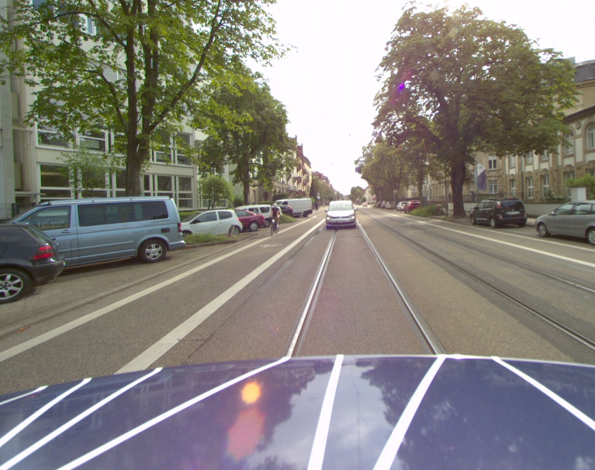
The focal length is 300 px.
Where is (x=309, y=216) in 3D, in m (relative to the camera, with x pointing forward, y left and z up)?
(37.24, -1.83, 2.33)

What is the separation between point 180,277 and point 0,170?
11.5 m

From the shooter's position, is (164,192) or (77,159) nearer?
(77,159)

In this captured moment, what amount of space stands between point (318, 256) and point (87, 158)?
1453 cm

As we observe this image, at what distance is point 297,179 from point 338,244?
2582 inches

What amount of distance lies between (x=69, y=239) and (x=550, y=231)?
15462mm

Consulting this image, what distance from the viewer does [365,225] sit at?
2002 cm

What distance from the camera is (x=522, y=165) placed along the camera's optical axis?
28.3 meters

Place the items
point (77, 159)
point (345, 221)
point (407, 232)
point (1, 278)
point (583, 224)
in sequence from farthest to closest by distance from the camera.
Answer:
point (77, 159)
point (345, 221)
point (407, 232)
point (583, 224)
point (1, 278)

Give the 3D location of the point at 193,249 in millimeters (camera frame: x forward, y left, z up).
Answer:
(12361, 3824, -499)

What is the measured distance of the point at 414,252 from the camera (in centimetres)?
929

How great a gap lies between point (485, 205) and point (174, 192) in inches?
914

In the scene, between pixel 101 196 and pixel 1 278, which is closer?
pixel 1 278

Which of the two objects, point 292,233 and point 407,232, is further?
point 292,233

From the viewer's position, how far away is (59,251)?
27.8 feet

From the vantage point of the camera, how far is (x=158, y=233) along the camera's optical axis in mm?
9627

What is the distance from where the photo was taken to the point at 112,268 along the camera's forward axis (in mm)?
10258

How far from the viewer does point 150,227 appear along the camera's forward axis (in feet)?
31.3

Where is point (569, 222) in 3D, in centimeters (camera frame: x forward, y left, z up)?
(931, -957, 39)

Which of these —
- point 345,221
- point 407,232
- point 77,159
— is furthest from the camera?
point 77,159

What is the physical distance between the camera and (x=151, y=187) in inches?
978

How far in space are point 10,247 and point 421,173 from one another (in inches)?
1313

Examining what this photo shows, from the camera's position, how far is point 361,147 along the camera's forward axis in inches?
2671
